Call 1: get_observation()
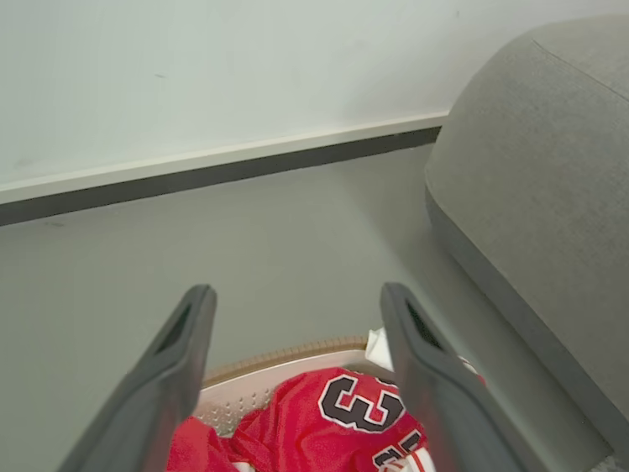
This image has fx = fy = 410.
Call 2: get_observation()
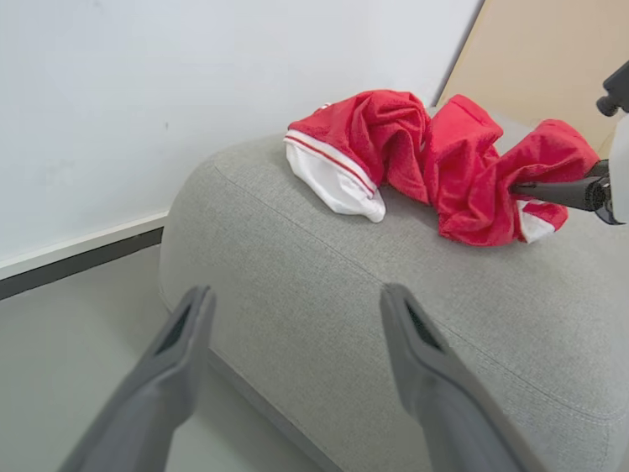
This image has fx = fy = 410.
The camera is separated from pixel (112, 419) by 6.5 centimeters.
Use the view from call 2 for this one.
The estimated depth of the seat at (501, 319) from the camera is 38.8 centimeters.
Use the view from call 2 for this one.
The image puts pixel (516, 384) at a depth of 35.9 centimeters.
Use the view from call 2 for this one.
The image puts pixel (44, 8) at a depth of 47.7 centimeters.
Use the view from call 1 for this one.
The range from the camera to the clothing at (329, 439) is 34.6 centimeters.
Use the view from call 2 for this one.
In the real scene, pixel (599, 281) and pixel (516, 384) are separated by 19.8 centimeters, point to point.
